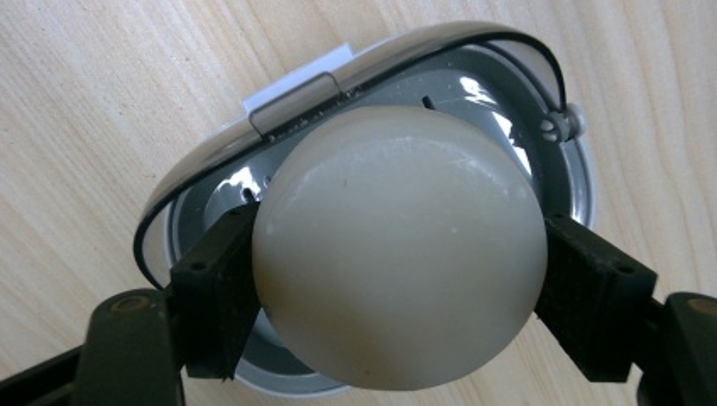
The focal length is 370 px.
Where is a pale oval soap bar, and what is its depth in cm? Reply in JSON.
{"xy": [399, 229], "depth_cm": 7.3}
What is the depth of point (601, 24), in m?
0.14
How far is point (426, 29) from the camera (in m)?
0.13
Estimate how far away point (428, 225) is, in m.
0.07
